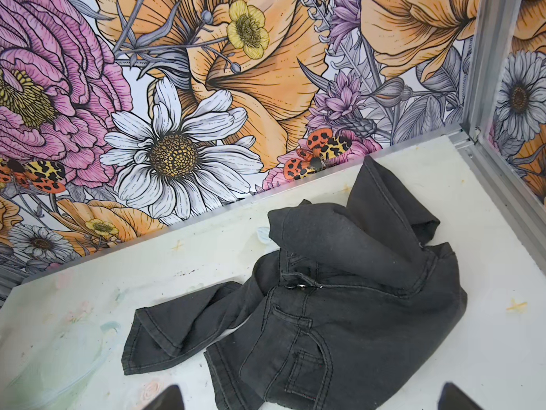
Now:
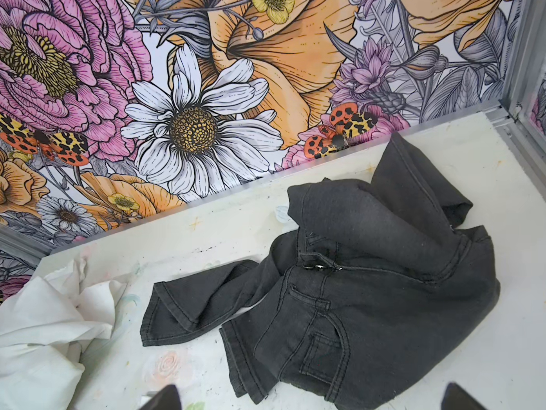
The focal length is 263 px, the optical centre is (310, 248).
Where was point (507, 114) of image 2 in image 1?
[467, 137]
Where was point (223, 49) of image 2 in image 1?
[202, 81]
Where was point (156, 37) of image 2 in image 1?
[136, 71]
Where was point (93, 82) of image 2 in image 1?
[72, 112]
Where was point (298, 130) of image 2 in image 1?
[277, 154]
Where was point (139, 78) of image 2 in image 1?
[119, 108]
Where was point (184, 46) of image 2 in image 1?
[164, 79]
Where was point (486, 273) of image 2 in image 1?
[452, 286]
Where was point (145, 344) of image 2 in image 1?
[127, 373]
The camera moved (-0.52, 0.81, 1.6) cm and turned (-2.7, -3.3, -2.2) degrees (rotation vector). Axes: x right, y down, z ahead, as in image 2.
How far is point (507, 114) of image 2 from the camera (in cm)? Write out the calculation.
In image 1: (467, 137)
Lens distortion: small, but non-square pixels can throw off triangulation
Depth by eye: about 45.1 cm
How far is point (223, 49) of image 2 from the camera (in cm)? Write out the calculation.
In image 1: (202, 81)
Lens distortion: small, but non-square pixels can throw off triangulation
Depth by eye: about 40.1 cm
